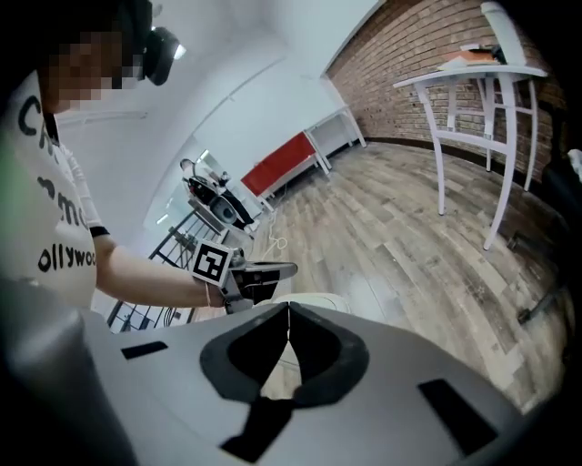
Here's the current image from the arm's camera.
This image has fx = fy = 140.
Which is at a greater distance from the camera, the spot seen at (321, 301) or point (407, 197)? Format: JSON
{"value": "point (407, 197)"}
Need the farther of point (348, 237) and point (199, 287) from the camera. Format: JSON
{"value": "point (348, 237)"}
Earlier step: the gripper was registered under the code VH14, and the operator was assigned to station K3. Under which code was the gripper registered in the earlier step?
VH14
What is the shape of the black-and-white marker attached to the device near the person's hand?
The marker is square.
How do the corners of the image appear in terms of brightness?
Dark, with heavy vignetting.
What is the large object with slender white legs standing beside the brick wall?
It is a white table.
